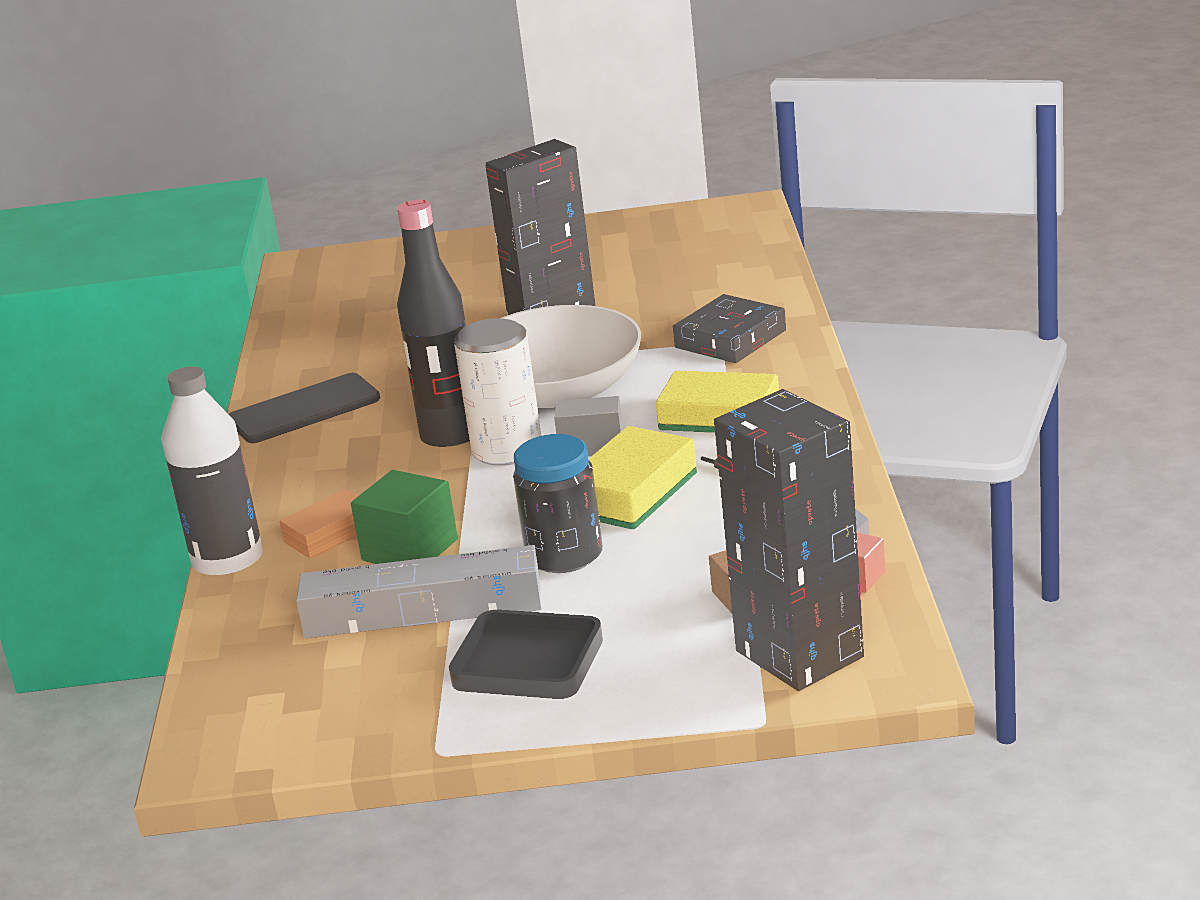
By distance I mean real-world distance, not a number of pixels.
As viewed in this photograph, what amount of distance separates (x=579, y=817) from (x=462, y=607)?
1.315 m

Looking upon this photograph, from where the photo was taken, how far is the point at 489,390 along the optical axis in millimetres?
1846

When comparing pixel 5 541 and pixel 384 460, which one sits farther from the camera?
pixel 5 541

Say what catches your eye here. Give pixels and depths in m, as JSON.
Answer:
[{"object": "phone", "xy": [303, 407], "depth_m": 2.024}, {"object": "bowl", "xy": [577, 350], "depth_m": 2.056}]

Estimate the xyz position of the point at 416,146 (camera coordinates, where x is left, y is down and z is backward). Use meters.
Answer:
(0.483, -0.799, -5.412)

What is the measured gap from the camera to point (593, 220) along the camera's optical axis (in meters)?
2.394

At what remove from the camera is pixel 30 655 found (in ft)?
10.880

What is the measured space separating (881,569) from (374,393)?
61.1 cm

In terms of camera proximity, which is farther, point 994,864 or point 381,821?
point 381,821

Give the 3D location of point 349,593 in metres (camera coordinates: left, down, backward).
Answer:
(0.201, 0.115, -1.646)

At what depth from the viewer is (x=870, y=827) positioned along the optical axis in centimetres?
282.0

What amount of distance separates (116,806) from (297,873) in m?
0.354

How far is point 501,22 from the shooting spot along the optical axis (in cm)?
537.5

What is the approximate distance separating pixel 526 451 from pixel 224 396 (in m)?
1.521

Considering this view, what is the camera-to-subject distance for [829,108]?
2996 mm

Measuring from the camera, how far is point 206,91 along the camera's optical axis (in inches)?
201.46

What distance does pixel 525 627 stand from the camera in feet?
5.371

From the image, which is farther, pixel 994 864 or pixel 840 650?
pixel 994 864
